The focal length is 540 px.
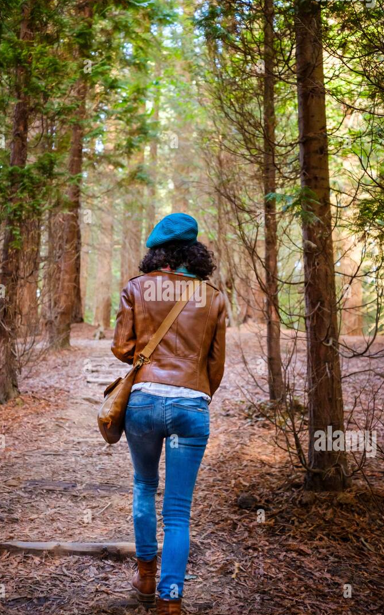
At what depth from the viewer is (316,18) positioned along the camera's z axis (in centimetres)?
444

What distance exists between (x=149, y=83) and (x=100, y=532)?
1393cm

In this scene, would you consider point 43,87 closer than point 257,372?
Yes

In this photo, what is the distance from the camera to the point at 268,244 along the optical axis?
761 cm

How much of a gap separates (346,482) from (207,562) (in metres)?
1.48

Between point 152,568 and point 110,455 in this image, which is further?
point 110,455

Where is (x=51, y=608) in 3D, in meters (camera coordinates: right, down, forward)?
(-0.87, 1.86, 3.23)

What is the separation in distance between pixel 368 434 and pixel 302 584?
1364mm

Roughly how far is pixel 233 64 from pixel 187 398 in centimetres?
468

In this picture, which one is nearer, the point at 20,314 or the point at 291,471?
the point at 291,471

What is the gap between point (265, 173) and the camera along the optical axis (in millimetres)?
6560

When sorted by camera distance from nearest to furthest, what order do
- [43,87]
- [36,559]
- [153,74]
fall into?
[36,559]
[43,87]
[153,74]

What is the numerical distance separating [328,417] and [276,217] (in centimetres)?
360

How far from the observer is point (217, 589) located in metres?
3.51

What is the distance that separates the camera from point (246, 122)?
6.82 m

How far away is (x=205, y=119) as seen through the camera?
18.4 m

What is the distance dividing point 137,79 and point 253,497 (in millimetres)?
13412

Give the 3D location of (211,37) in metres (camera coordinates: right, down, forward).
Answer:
(0.20, -2.75, 5.52)

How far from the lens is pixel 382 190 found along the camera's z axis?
151 inches

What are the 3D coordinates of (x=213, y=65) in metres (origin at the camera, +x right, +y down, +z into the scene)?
(0.26, -2.91, 6.50)

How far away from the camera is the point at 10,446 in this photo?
633cm

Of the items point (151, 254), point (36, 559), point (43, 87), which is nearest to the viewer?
point (151, 254)

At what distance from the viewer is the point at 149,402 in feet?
9.55
